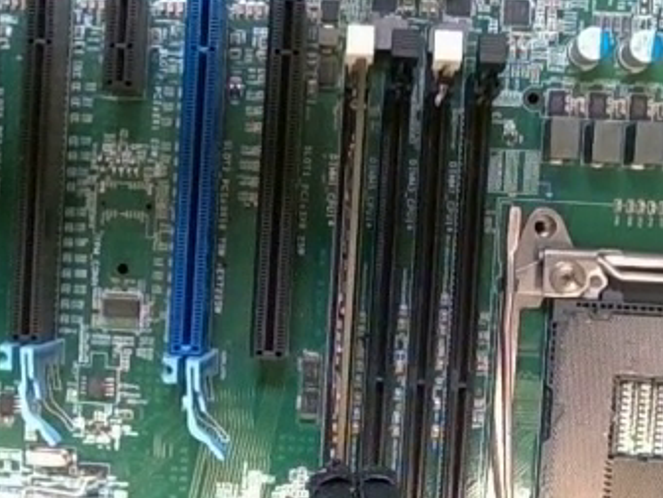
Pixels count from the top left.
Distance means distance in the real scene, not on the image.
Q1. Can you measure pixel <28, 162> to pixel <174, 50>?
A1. Approx. 0.05 metres

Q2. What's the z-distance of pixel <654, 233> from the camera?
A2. Approx. 0.20 metres

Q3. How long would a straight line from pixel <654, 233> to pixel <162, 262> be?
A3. Approx. 0.13 metres

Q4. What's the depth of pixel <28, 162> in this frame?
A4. Approx. 0.19 metres

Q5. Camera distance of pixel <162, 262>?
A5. Approx. 0.20 metres

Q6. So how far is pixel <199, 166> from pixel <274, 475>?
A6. Approx. 0.08 metres

